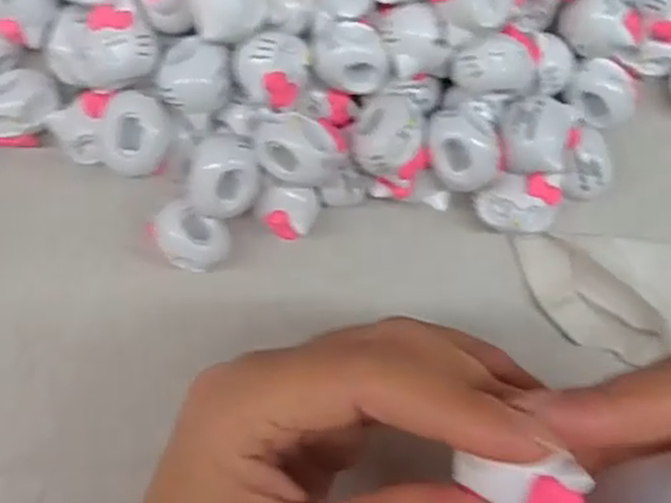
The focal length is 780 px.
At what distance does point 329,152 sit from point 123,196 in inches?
2.86

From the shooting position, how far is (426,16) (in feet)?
0.74

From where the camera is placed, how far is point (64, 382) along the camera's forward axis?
256 millimetres

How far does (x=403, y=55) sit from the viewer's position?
22.9 cm

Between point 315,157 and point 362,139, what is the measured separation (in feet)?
0.06

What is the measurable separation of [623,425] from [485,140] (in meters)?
0.10

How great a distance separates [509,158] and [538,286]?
51mm

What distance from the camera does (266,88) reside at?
221 mm

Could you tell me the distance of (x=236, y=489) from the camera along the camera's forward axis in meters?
0.18

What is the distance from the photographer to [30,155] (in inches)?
9.67

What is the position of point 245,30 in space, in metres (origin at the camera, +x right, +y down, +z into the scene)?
(-0.025, -0.062, 0.215)

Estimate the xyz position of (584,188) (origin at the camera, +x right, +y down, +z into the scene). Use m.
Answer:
(0.080, -0.021, 0.255)

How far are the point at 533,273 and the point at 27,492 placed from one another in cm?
18.3

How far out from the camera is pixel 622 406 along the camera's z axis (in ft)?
0.55

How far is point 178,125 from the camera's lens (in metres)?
0.23

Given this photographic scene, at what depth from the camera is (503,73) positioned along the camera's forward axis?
233 millimetres

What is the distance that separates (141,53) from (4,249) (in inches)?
3.31

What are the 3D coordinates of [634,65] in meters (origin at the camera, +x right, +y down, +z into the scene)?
(0.098, -0.062, 0.261)
